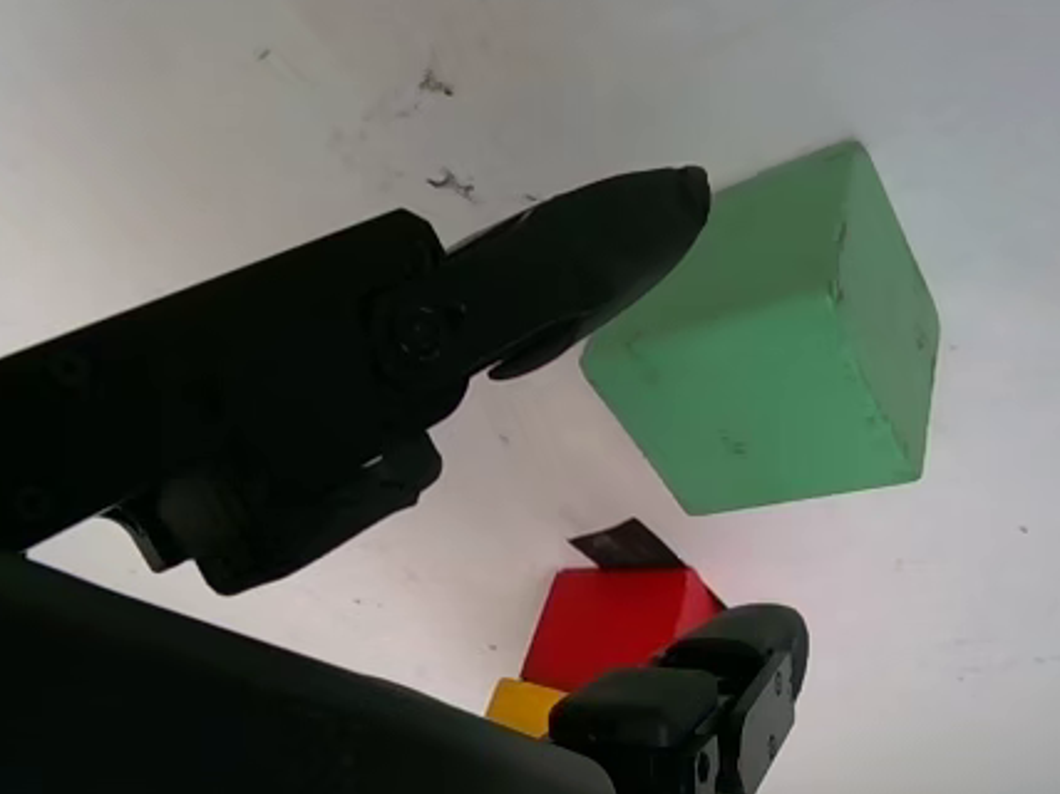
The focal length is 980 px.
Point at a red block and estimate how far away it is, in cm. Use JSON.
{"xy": [604, 619], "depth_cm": 30.1}
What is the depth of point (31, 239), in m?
0.282
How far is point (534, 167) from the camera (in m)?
0.210
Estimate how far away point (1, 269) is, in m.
0.297
